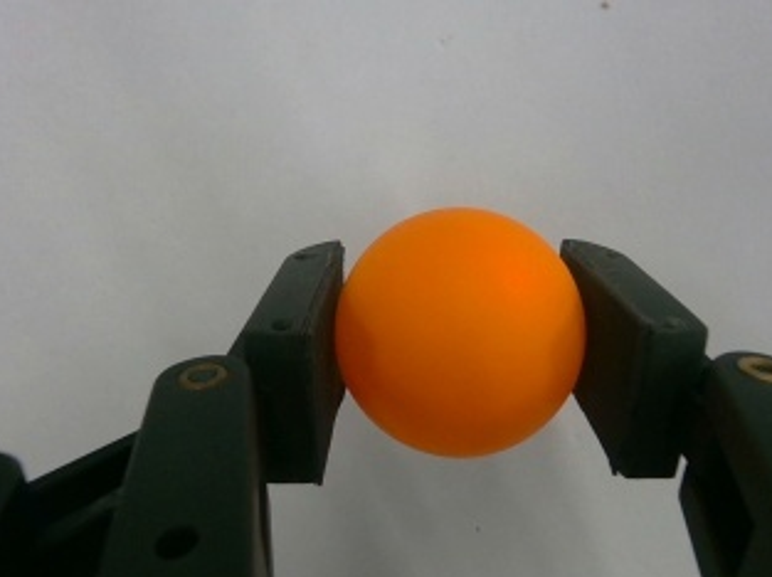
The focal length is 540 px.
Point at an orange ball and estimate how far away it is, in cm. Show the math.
Position in the image: (459, 319)
Edges: (372, 419), (546, 244)
Span in the image = sqrt((546 - 372)^2 + (419 - 244)^2) = 247 px
Physical span ≈ 4.2 cm
Depth = focal length * physical span / span in the image = 540 * 4.2 / 247 = 9.2 cm
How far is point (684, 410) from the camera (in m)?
0.078
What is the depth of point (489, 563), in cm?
14.7
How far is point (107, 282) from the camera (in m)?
0.155
